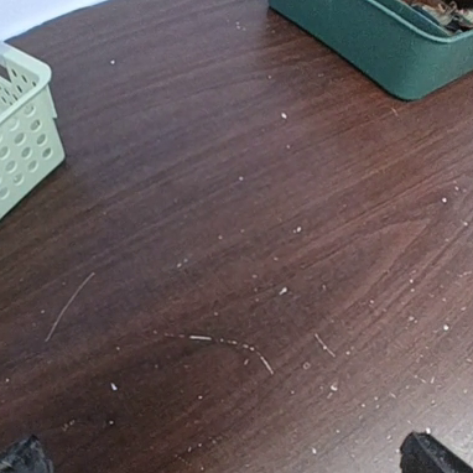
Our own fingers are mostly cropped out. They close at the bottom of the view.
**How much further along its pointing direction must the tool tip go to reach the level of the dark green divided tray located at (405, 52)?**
28.9cm

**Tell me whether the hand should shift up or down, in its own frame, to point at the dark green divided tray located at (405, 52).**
up

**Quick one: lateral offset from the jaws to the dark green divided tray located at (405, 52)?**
right 15.3cm

